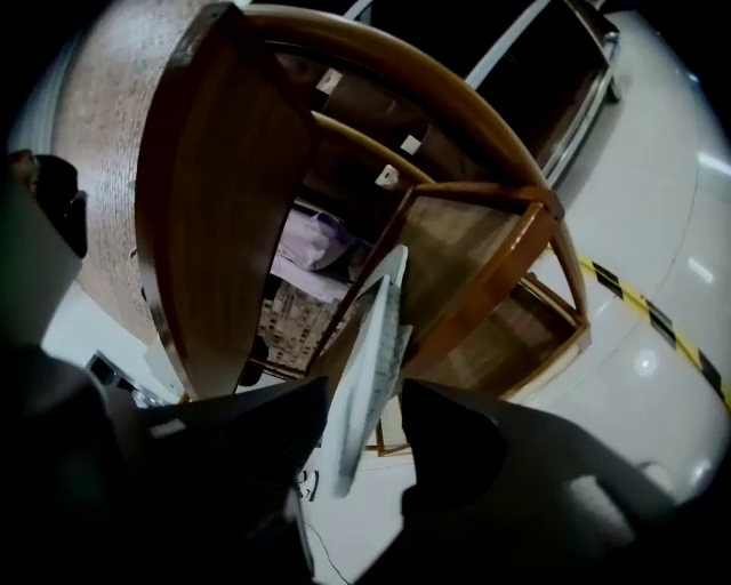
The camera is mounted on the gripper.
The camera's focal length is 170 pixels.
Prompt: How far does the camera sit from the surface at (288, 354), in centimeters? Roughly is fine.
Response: approx. 126 cm

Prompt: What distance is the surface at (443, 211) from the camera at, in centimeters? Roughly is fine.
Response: approx. 20 cm

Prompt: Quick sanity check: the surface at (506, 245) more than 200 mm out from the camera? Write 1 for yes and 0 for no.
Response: 0

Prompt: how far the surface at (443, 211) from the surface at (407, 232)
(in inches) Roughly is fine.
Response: approx. 3 in

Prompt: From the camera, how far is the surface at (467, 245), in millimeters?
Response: approx. 137 mm

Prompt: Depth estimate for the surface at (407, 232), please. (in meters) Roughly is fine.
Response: approx. 0.28 m

